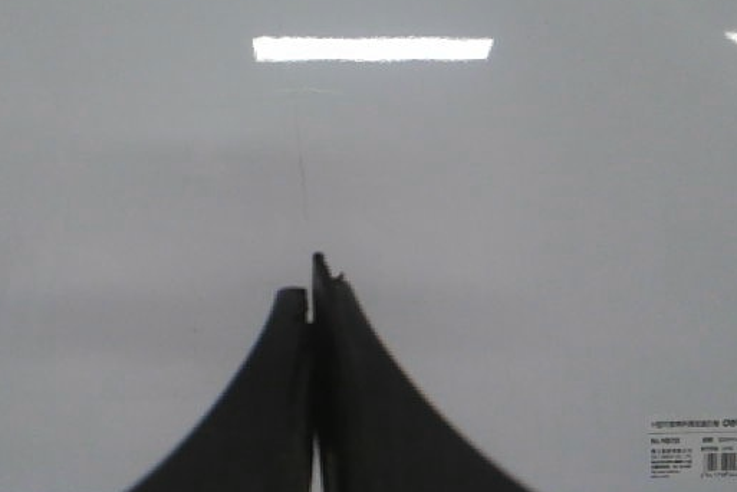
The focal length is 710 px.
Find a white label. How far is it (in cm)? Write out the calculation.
Location: (687, 446)
Edge pixels: (708, 417), (708, 478)
Size in the image = 478 − 417 = 61 px
Actual size ≈ 2.6 cm
Depth = focal length × actual size ÷ size in the image = 710 × 2.6 ÷ 61 = 30.3 cm
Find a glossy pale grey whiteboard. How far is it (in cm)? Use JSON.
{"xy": [86, 199], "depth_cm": 31.4}
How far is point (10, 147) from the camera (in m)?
0.314
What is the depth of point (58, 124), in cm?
31.3
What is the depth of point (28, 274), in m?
0.318
